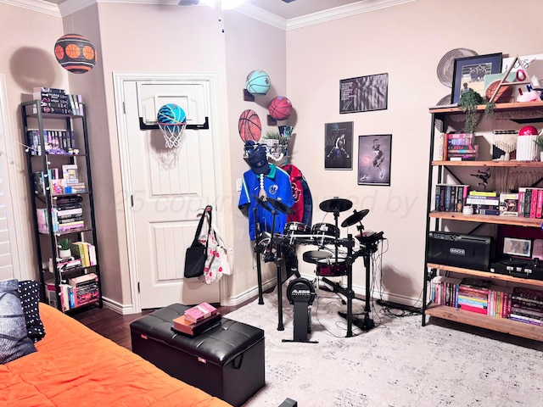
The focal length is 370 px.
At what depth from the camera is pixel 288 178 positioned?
3.88m

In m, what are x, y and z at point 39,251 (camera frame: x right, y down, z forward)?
(-2.15, 0.44, 3.45)

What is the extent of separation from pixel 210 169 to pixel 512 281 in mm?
2762

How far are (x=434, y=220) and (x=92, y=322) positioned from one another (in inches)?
128

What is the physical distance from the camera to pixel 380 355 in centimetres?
272

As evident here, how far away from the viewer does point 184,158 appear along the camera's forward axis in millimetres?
3477

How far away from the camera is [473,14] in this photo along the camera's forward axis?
302 cm

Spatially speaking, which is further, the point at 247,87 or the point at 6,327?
the point at 247,87

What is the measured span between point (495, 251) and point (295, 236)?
5.26 ft

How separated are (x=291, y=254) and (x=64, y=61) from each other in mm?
2615

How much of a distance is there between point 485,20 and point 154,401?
11.4 ft

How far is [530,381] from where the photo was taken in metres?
2.38

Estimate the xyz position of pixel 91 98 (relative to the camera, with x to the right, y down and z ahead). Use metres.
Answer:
(-1.65, -0.96, 3.41)

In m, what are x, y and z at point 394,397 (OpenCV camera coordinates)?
(0.74, 1.18, 2.26)

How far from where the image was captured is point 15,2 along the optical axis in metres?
3.20

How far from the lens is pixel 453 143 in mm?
2951

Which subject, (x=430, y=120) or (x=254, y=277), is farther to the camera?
(x=254, y=277)

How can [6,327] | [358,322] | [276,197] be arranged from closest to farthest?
[6,327], [358,322], [276,197]

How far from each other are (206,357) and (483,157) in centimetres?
268

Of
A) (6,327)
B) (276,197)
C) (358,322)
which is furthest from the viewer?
(276,197)

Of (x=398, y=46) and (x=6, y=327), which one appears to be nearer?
(x=6, y=327)

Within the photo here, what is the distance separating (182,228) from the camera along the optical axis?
3.56m

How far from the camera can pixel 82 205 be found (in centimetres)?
371
